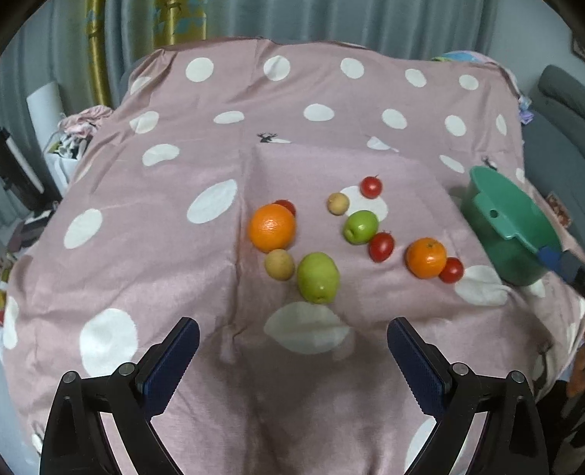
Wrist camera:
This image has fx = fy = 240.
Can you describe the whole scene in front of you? I see a table covered with a pinkish-grey cloth with white spots, with small orange, green, red and yellowish fruit-like items scattered in the middle. A green container stands at the right edge, and grey-blue curtains hang in the background. Black gripper fingers reach in from the bottom of the view.
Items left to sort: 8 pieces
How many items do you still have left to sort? 8 pieces.
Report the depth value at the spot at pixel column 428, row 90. About 50.8 cm.
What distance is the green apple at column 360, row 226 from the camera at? About 23.4 cm.
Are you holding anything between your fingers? No, nothing.
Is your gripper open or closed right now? It's open.
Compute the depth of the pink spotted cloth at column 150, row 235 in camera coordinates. About 23.2 cm.
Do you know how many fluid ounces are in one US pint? 16 fluid ounces.
